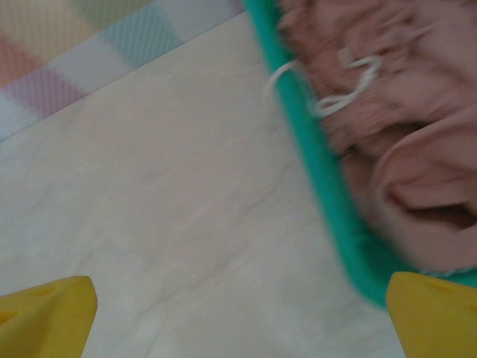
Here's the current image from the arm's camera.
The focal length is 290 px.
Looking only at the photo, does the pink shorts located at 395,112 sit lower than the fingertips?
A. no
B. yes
A

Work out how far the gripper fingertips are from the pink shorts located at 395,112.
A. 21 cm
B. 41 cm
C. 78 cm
A

